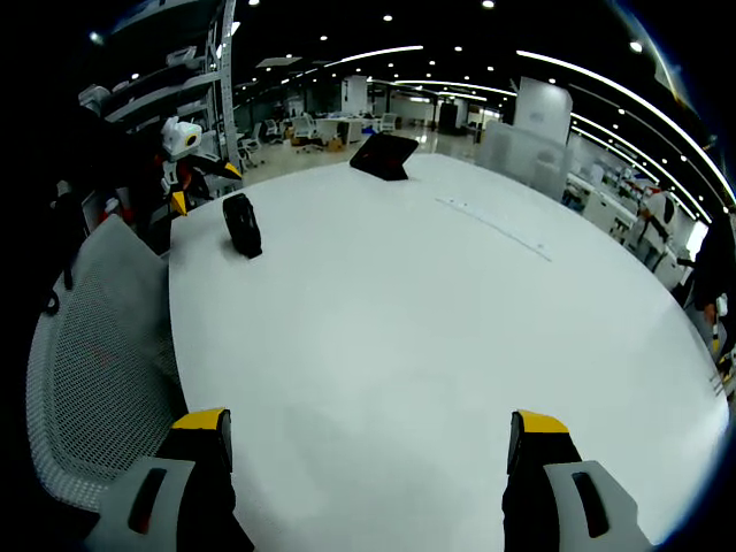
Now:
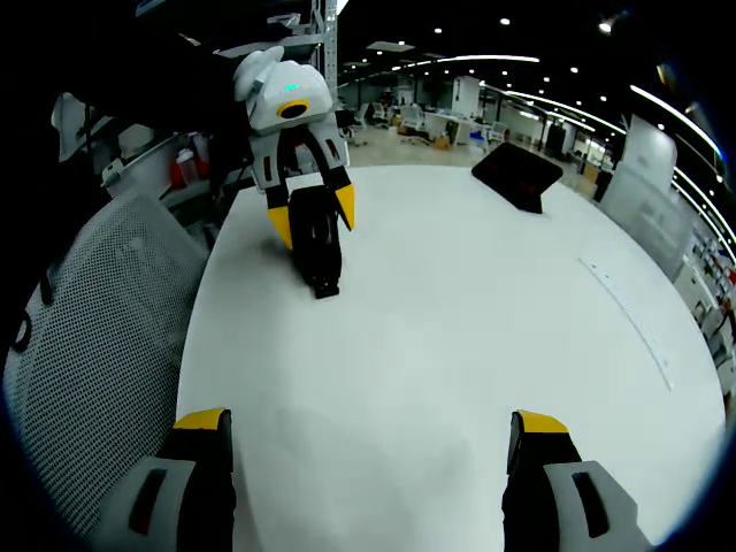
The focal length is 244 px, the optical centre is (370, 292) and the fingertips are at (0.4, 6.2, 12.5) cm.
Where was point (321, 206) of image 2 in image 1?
[245, 205]
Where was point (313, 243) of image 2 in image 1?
[244, 227]
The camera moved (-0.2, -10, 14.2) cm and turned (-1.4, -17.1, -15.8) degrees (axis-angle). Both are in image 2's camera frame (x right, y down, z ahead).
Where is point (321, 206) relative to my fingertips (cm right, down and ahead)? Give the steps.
Match in image 1: (245, 205)
Lens distortion: too large to triangulate
Estimated depth ≈ 22.1 cm
Right of the camera ≈ -4.7 cm
Down from the camera ≈ -8.3 cm
Offset = (right, down, depth) - fingertips = (-4.7, -8.3, 22.1) - (0.4, 6.2, 12.5) = (-5.1, -14.5, 9.6) cm
Would the fingertips close on that exact spot? no
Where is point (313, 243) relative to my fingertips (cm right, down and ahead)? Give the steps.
Match in image 1: (244, 227)
Lens distortion: too large to triangulate
Estimated depth ≈ 22.2 cm
Right of the camera ≈ -5.4 cm
Down from the camera ≈ -4.6 cm
Offset = (right, down, depth) - fingertips = (-5.4, -4.6, 22.2) - (0.4, 6.2, 12.5) = (-5.8, -10.8, 9.7) cm
Would the fingertips close on that exact spot? no
